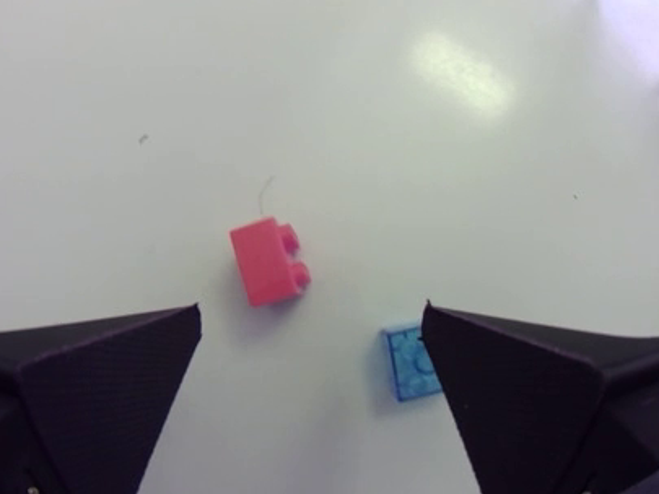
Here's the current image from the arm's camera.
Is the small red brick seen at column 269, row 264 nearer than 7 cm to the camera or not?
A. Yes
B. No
B
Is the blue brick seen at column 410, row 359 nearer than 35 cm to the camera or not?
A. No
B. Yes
B
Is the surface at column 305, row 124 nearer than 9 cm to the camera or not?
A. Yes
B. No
B
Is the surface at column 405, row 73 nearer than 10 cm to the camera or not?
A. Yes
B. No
B
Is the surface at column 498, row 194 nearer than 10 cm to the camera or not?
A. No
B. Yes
A
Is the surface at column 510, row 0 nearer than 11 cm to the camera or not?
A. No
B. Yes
A
